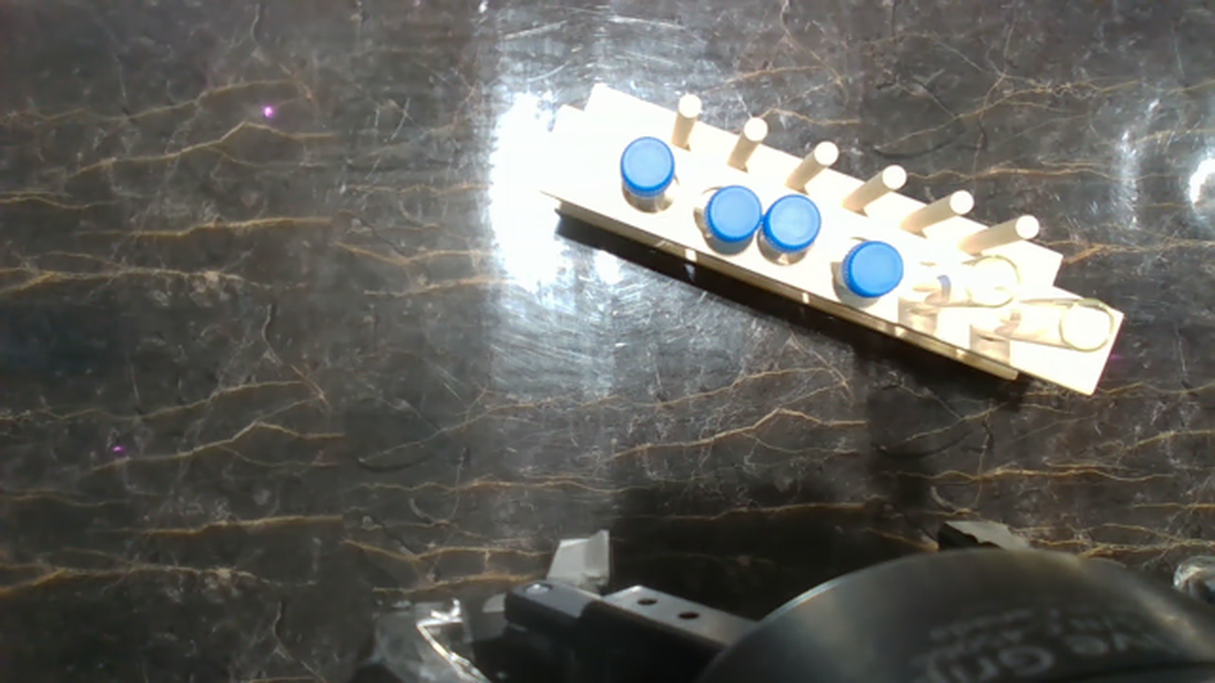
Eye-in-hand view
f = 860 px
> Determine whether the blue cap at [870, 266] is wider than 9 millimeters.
Yes
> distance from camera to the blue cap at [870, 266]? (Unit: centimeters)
Estimated at 31.2 centimeters.
